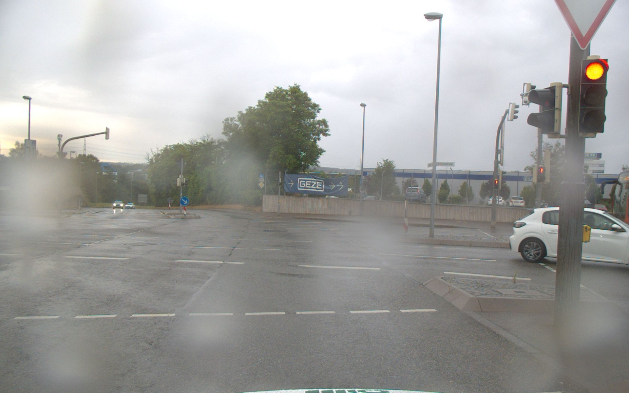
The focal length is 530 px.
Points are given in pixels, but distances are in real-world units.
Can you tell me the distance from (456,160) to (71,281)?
14.3m

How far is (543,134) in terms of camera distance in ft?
21.3

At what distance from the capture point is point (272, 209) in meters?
46.1

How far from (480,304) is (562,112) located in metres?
2.70

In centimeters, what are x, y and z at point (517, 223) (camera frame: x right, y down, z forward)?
(529, 78, 1410)

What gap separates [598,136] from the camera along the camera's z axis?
608cm

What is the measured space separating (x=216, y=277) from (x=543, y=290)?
18.6 feet

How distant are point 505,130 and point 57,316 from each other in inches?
1180

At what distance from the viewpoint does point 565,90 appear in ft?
20.7

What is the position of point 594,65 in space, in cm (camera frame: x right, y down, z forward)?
(317, -141, 609)

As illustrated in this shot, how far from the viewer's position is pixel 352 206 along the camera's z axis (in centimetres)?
4019

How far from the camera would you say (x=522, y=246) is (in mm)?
14023

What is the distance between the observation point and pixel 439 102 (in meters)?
20.0

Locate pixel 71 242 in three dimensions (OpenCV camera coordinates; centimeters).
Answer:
(-810, 154, 1724)

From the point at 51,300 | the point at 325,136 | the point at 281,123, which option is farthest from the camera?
the point at 325,136

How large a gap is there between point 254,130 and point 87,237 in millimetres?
32862

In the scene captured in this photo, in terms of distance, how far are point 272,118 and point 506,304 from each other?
4039 cm

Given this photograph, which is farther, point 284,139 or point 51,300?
point 284,139

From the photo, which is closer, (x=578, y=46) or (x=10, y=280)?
(x=578, y=46)

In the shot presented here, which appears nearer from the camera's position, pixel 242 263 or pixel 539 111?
pixel 539 111

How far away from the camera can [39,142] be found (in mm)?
38381

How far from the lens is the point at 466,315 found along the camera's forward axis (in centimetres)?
693

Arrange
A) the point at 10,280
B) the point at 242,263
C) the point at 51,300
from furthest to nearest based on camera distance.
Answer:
the point at 242,263 > the point at 10,280 > the point at 51,300
